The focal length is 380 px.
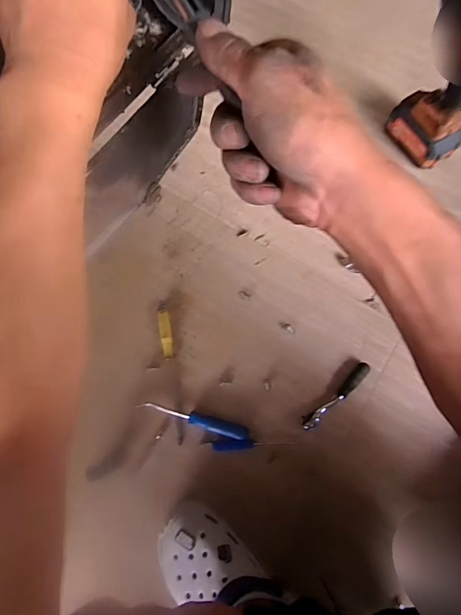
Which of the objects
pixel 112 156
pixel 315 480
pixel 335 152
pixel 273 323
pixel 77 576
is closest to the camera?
pixel 335 152

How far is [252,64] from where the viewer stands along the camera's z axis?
0.650 ft

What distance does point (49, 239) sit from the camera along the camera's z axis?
23.9cm

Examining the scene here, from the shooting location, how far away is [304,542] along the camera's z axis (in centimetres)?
56.8

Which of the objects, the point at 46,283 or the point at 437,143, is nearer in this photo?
the point at 46,283

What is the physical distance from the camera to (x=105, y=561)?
539 millimetres

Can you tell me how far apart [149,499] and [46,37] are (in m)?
0.581

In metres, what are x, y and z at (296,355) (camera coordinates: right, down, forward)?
(0.114, 0.083, 0.664)

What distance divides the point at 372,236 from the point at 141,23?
29.2cm

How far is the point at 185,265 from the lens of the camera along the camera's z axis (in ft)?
2.335

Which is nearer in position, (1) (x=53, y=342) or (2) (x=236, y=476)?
(1) (x=53, y=342)

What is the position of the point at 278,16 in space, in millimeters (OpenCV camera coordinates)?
(94, -572, 755)

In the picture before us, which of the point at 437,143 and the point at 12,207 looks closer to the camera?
the point at 12,207

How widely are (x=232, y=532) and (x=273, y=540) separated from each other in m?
0.062

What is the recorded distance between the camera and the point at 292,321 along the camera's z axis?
2.225 feet

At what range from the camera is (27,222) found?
22.8cm

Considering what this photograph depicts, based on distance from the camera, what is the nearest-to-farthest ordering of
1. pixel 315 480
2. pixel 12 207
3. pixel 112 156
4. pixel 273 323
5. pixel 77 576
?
pixel 12 207 < pixel 112 156 < pixel 77 576 < pixel 315 480 < pixel 273 323

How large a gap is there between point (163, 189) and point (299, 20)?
1.444 ft

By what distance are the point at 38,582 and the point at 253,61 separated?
1.010 feet

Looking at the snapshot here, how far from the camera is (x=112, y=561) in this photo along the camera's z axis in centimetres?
54.3

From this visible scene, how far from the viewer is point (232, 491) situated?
604mm

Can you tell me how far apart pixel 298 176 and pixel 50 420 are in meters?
0.216

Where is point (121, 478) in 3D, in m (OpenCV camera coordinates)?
(-0.166, 0.261, 0.588)
